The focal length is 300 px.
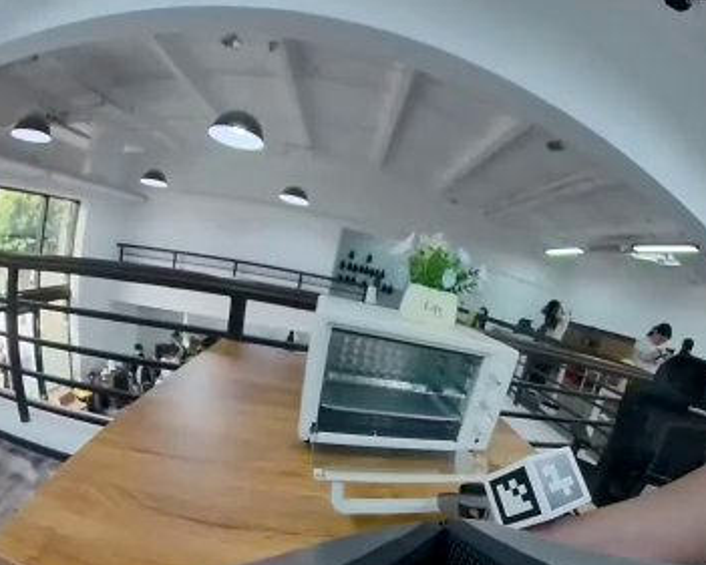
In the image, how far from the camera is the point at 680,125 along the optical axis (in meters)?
1.284

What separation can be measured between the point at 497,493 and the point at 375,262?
6.569 m

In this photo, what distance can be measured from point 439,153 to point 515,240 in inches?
100.72

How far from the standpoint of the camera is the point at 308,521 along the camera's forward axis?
0.353 meters

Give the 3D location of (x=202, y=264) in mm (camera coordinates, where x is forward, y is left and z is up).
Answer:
(6309, 3043, 445)

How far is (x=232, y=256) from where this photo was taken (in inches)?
250.01

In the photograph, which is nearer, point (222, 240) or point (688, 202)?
point (688, 202)

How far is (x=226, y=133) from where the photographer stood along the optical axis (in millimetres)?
2960

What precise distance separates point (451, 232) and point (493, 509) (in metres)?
6.352

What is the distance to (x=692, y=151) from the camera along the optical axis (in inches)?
50.78

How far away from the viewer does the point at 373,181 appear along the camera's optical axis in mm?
6002

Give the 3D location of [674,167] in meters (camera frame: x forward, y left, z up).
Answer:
(1.276, -1.937, 0.920)

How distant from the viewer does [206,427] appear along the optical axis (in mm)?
556

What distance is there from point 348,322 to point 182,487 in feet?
1.211

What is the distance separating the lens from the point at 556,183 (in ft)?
13.735

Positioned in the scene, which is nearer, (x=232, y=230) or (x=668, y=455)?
(x=668, y=455)

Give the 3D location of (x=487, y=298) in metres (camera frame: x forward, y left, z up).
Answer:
(5.879, -2.748, -0.252)

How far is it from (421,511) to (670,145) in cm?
247.8

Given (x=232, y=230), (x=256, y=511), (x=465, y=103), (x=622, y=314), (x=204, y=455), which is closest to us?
(x=256, y=511)

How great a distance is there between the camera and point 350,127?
5.005m

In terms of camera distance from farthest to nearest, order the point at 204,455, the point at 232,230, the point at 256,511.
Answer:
1. the point at 232,230
2. the point at 204,455
3. the point at 256,511

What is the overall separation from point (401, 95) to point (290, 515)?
4511 mm

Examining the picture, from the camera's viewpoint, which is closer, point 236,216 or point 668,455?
point 668,455
